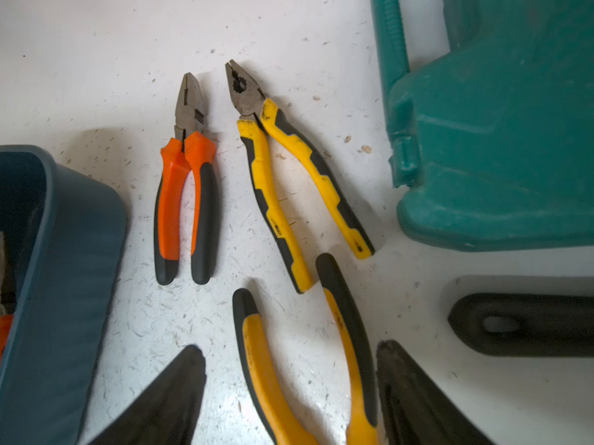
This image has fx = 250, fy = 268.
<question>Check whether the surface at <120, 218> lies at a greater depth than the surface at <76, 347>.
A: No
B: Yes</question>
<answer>B: Yes</answer>
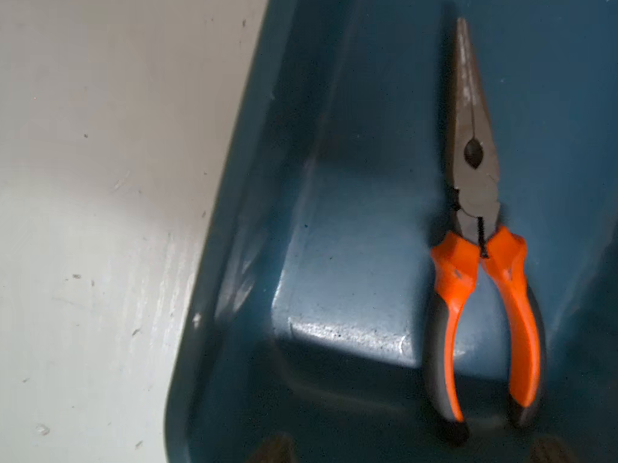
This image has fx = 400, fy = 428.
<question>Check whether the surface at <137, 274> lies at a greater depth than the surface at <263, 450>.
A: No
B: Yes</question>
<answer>B: Yes</answer>
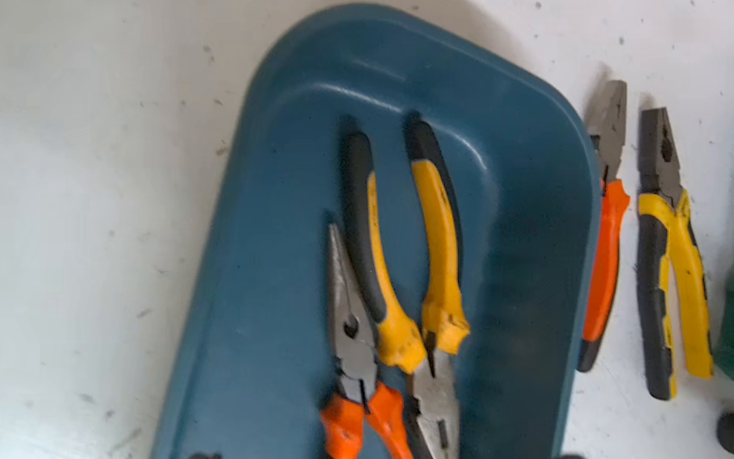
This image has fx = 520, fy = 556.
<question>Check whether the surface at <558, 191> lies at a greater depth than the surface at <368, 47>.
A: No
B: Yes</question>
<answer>B: Yes</answer>
